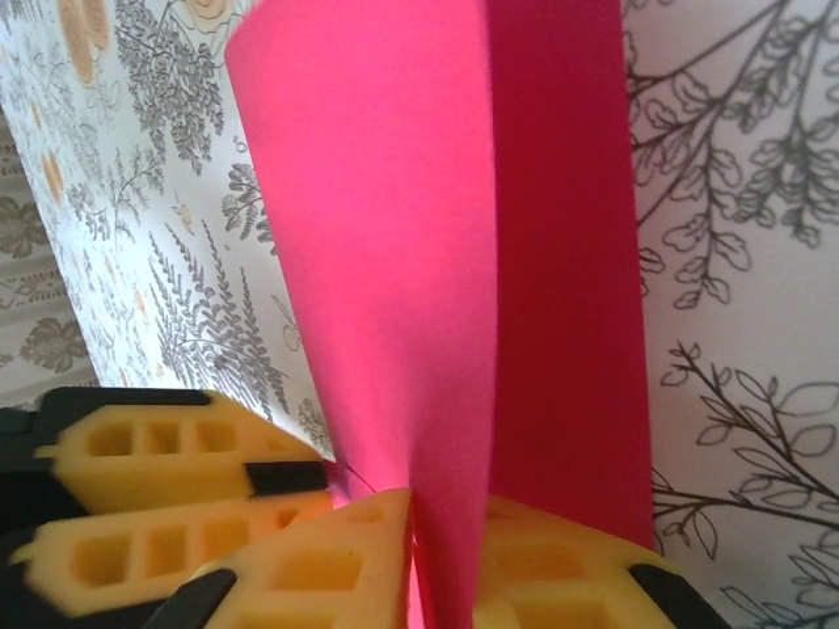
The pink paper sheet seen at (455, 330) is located 4 cm from the end effector's fingertips.
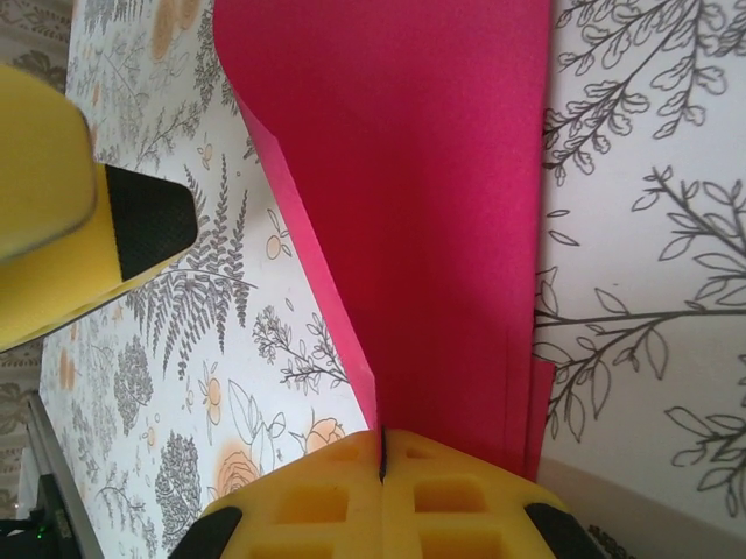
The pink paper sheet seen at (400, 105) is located 7 cm from the end effector's fingertips.
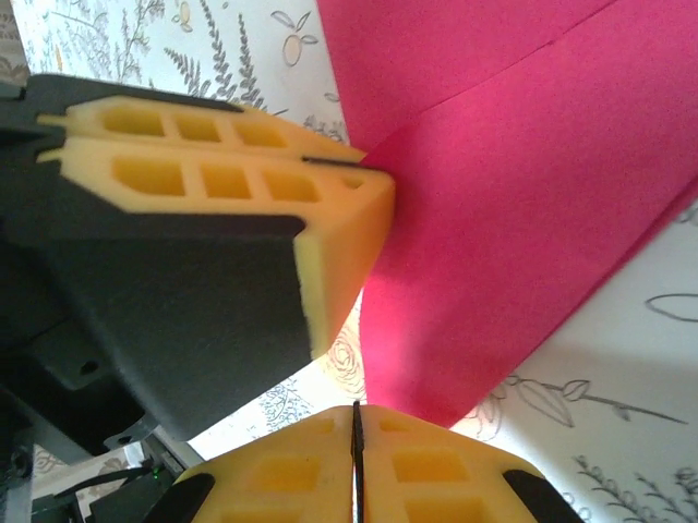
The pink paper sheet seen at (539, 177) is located 6 cm from the end effector's fingertips.
